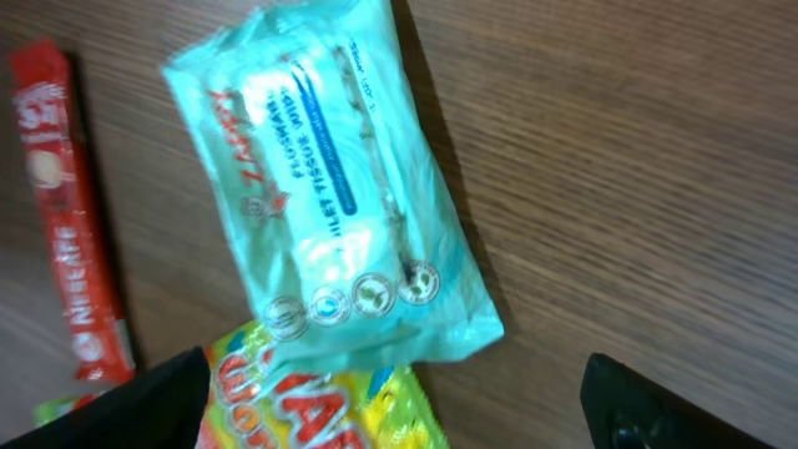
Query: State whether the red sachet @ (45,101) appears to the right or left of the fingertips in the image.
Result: Left.
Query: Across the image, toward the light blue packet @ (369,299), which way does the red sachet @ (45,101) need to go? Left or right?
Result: Right.
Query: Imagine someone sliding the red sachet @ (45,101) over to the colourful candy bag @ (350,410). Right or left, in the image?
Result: Right.
